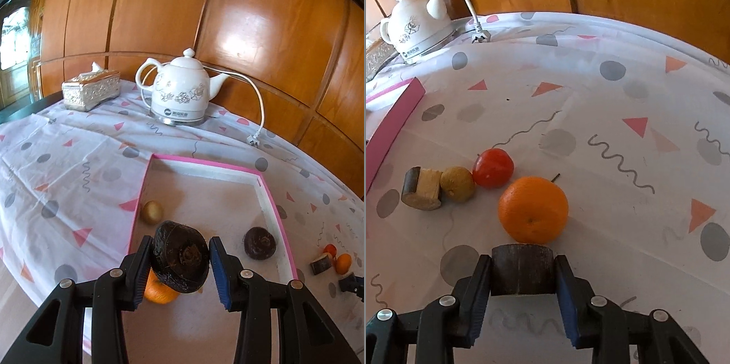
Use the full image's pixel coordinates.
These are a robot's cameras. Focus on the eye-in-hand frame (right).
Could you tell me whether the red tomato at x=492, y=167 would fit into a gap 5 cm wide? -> yes
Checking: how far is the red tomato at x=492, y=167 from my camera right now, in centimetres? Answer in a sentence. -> The red tomato at x=492, y=167 is at a depth of 14.5 cm.
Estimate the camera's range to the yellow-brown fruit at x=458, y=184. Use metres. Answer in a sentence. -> Relative to the camera, the yellow-brown fruit at x=458, y=184 sits at a depth of 0.145 m.
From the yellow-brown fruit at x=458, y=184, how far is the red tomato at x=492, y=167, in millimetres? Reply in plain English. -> Straight-line distance, the yellow-brown fruit at x=458, y=184 to the red tomato at x=492, y=167: 27 mm.
